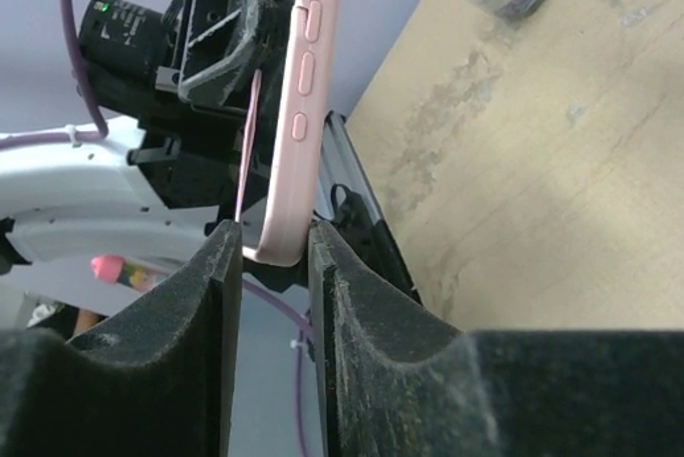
whats the distance to the pink phone case at (295, 167) from the gripper fingers
Reply in plain English.
Something like 0.7in.
